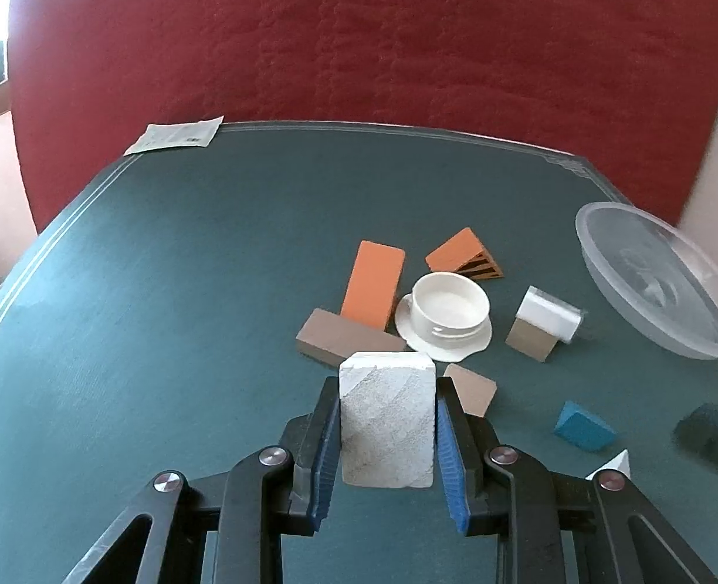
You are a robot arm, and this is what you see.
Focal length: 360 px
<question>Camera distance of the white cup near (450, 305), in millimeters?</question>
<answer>Roughly 217 mm</answer>
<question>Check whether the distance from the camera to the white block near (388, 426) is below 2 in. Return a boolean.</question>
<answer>False</answer>
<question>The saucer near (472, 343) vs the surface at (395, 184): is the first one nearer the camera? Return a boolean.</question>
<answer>True</answer>
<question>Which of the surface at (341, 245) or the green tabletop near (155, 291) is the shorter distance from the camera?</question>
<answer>The green tabletop near (155, 291)</answer>
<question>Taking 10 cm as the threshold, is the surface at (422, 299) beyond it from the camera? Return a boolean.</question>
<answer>True</answer>
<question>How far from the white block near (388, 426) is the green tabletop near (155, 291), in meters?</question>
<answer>Roughly 0.209 m</answer>
